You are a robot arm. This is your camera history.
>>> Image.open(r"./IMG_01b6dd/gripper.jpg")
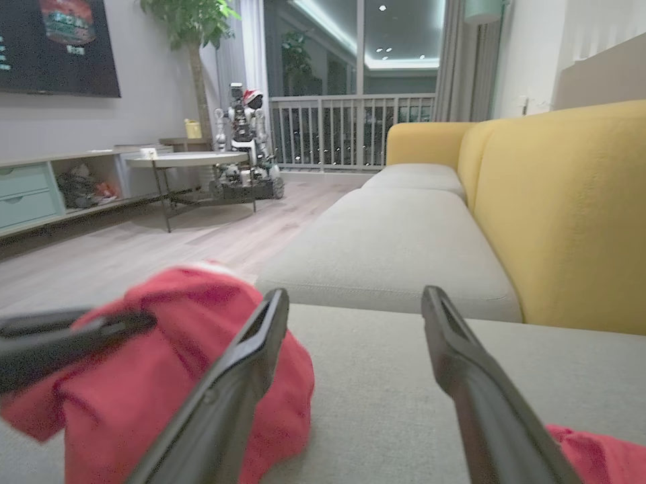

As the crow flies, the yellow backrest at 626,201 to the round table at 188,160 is 2.31 m.
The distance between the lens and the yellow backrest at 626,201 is 0.46 m.
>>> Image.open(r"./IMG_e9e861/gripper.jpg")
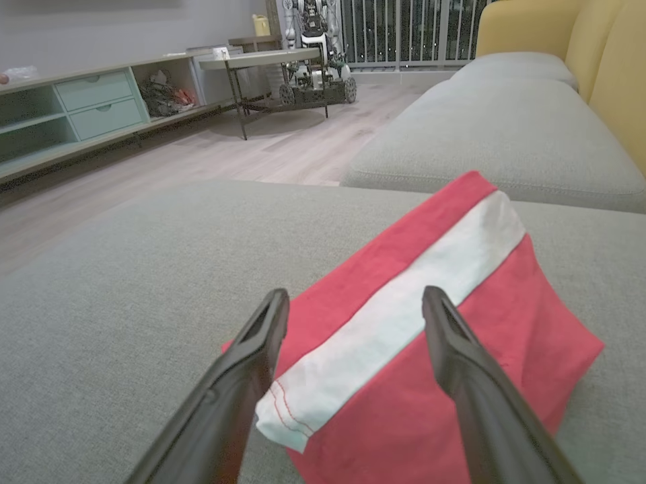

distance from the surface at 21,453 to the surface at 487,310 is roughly 0.31 m
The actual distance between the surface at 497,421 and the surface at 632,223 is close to 0.40 m.
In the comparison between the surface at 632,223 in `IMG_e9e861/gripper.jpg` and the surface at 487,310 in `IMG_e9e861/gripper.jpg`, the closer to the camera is the surface at 487,310 in `IMG_e9e861/gripper.jpg`.
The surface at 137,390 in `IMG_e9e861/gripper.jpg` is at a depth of 0.24 m.
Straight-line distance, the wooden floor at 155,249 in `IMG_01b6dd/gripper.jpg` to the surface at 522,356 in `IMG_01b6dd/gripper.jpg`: 2.03 m.
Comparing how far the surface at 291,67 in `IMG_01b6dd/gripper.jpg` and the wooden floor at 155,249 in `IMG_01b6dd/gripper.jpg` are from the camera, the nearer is the wooden floor at 155,249 in `IMG_01b6dd/gripper.jpg`.
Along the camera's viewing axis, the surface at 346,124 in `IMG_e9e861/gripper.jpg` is 2.46 m out.
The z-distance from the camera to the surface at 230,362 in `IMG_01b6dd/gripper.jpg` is 0.08 m.
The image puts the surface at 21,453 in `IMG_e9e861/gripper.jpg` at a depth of 0.22 m.
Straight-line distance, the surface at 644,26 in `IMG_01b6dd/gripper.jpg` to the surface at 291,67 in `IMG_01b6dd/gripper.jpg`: 3.66 m.
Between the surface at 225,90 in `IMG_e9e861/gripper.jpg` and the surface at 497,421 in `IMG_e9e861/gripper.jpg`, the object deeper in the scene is the surface at 225,90 in `IMG_e9e861/gripper.jpg`.
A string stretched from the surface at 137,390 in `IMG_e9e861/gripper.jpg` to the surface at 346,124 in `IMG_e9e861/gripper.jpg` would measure 2.44 m.
